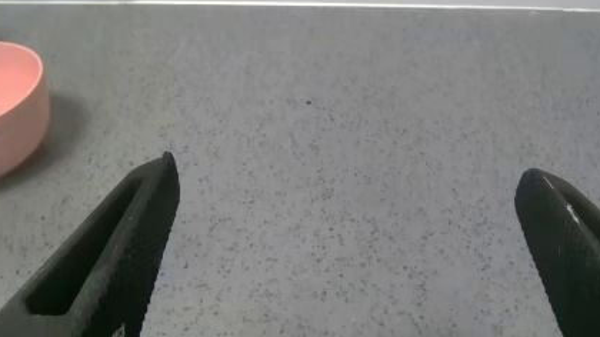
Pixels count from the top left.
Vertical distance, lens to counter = 26 cm.
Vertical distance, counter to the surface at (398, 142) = 0 cm.
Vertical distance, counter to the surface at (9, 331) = 19 cm.
